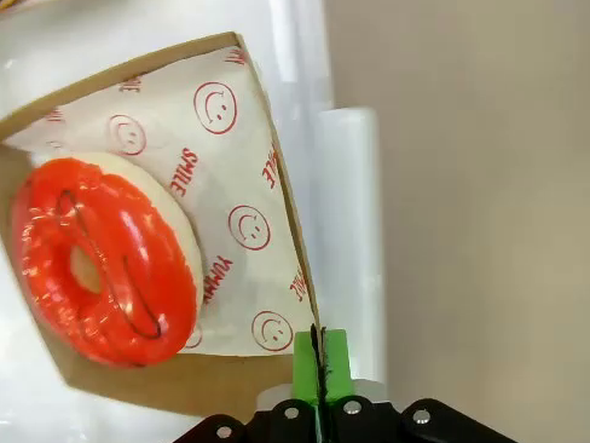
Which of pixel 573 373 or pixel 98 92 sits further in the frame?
pixel 573 373

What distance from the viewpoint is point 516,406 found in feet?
0.839

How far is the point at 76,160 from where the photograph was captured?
0.150 metres

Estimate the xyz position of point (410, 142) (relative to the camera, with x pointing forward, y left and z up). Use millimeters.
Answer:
(196, -53, 37)

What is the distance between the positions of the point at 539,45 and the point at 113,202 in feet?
0.684

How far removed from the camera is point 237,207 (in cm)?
16.5

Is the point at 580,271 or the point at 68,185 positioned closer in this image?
the point at 68,185

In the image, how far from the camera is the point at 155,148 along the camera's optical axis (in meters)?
0.161

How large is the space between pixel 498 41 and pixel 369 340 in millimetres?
156

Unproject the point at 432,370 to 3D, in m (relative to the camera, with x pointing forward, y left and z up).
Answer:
(0.237, -0.081, -0.087)

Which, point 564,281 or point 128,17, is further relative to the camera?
point 564,281

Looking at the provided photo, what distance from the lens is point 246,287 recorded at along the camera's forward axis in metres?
0.176

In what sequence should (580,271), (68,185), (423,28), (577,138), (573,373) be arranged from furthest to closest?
(573,373) → (580,271) → (577,138) → (423,28) → (68,185)

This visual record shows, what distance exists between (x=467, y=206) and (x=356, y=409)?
0.139 m

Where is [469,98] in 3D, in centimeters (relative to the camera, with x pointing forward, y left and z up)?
(19.2, -8.3, 5.8)

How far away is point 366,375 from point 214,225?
0.103 metres

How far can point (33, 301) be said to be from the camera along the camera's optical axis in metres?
0.164

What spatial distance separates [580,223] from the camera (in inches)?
8.55

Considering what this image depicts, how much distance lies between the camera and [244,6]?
0.538 feet

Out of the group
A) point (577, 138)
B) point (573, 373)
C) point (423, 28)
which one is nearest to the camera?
point (423, 28)

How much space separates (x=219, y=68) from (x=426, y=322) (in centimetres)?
16.6

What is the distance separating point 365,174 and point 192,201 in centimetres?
6.8

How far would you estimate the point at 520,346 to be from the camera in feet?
0.785
